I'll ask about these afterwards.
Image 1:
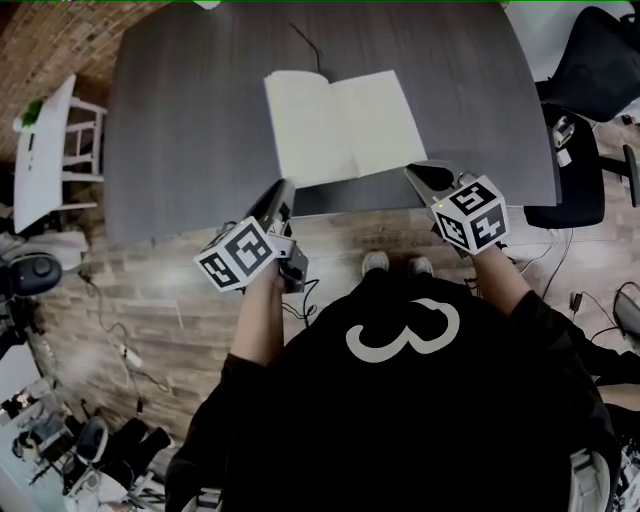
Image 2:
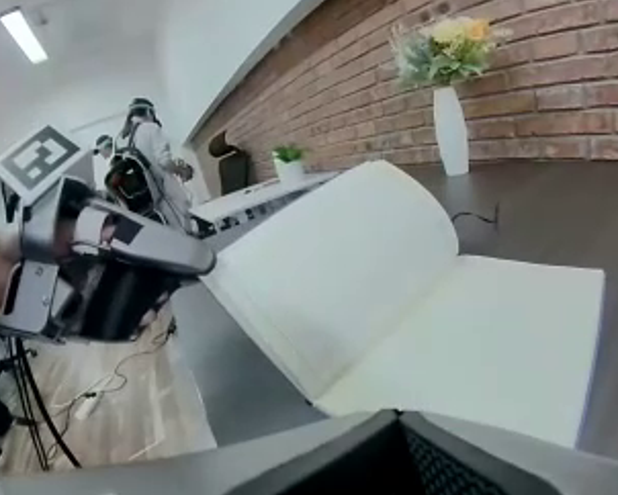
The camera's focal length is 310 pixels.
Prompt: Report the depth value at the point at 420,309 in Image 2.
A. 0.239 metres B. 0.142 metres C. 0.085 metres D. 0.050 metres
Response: A.

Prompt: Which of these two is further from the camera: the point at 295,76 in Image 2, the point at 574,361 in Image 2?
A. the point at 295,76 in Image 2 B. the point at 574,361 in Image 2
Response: A.

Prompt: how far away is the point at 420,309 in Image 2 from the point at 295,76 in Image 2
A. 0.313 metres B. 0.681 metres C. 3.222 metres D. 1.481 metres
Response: D.

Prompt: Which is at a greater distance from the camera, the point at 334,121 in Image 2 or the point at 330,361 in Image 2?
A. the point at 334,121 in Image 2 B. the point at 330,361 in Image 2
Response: A.

